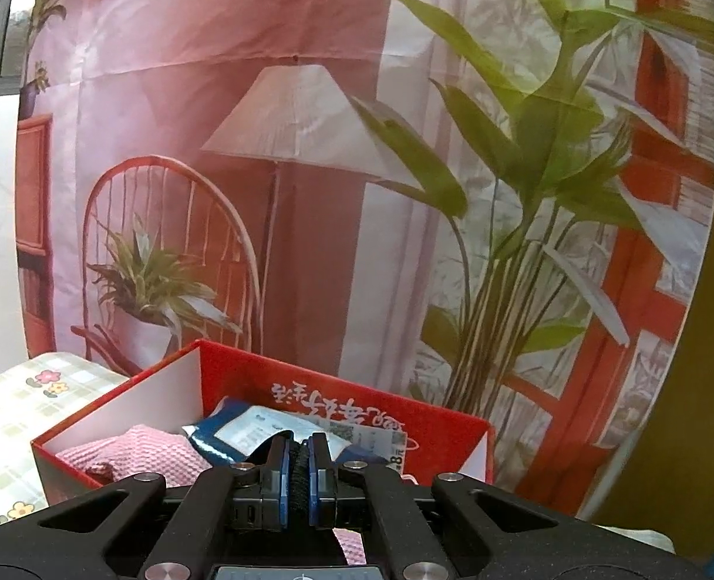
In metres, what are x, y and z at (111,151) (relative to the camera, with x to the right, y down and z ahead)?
(-0.387, -0.239, 0.608)

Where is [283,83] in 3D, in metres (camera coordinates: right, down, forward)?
(-0.080, -0.248, 0.477)

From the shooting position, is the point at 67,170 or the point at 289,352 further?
the point at 67,170

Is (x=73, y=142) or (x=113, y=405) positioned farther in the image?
(x=73, y=142)

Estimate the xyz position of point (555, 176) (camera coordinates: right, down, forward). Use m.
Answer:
(0.210, -0.123, 0.418)

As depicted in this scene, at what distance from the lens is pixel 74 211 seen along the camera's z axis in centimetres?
67.9

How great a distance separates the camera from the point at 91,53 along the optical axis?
0.596 metres

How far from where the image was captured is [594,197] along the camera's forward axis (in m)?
0.406

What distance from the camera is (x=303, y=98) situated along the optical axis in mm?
473

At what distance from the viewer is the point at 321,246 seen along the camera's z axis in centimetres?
51.7

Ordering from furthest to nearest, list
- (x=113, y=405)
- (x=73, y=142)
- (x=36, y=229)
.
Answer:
(x=36, y=229) > (x=73, y=142) > (x=113, y=405)

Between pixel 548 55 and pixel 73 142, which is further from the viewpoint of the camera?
pixel 73 142

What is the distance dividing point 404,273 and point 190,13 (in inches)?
18.90

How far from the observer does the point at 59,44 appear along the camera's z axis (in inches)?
24.53

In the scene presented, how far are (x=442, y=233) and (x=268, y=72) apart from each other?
0.926 ft

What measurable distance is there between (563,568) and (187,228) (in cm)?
59.2

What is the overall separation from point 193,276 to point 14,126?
797 mm

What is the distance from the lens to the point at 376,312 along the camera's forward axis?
52.8 cm

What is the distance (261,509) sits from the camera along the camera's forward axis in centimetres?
8.4

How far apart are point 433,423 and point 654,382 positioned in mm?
262

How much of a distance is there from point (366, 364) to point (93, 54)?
27.80 inches

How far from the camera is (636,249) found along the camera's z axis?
1.305ft

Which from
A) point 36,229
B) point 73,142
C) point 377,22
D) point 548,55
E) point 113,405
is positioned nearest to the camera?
point 113,405
